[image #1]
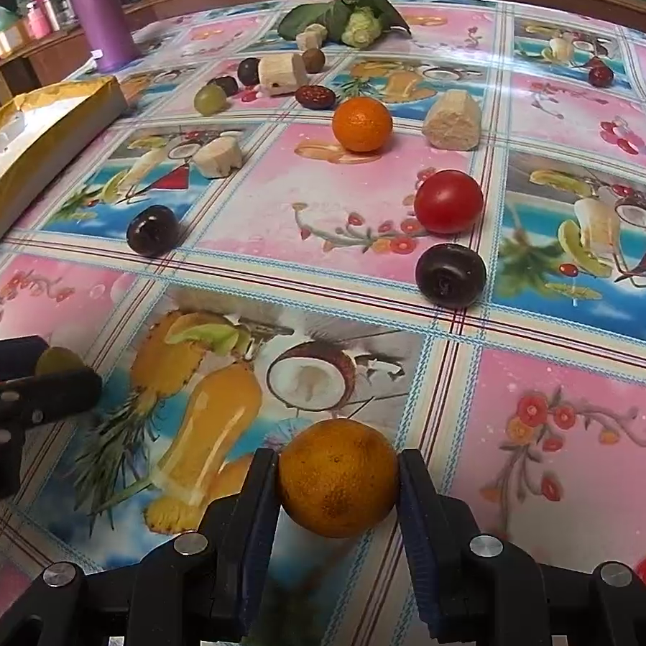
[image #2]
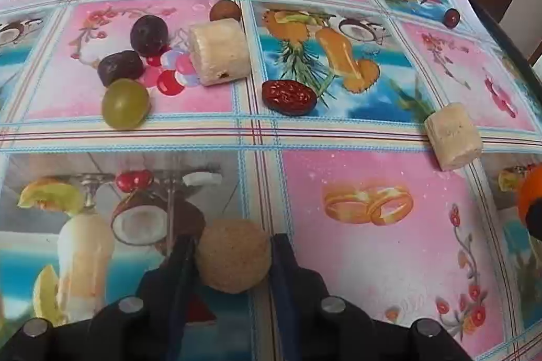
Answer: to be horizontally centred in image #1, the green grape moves right.
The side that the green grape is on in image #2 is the left.
